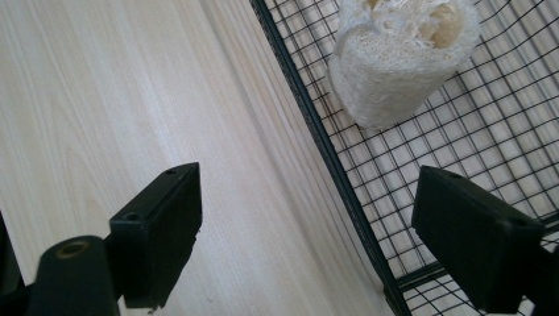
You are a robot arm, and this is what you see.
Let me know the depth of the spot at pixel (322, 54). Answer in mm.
203 millimeters
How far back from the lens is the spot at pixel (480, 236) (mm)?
69 millimeters
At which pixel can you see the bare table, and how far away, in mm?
(99, 99), 220 millimeters
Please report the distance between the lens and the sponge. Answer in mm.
114 millimeters
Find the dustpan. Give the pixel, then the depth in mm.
I can't find the dustpan in this picture.
